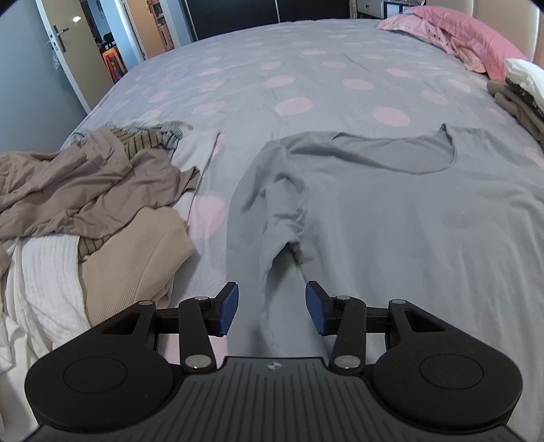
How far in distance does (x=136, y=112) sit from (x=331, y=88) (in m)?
0.528

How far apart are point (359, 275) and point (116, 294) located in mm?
227

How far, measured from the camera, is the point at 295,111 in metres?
0.429

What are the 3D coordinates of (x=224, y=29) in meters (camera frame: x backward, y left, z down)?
(-1.741, 0.443, -1.776)

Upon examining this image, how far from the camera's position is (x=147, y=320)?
3.09 inches

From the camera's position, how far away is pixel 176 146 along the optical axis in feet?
1.213

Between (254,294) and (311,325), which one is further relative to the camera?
(254,294)

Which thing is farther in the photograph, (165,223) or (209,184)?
(209,184)

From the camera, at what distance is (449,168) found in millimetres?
303

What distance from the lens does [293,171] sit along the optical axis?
0.306 metres

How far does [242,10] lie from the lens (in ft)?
5.263

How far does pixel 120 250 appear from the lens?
0.219m

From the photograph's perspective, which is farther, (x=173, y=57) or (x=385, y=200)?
(x=173, y=57)

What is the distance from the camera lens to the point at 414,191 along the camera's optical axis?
0.285 meters

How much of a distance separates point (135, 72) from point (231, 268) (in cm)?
128.5

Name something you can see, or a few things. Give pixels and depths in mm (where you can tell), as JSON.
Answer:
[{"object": "pink pillow", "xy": [469, 37]}, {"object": "grey long-sleeved shirt", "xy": [391, 218], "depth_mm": 268}, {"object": "polka-dot bedspread", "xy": [306, 68], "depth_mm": 572}]

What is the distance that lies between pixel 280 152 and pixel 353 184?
10.4 cm

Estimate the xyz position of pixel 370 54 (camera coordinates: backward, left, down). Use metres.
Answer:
(-0.630, -0.306, -0.553)
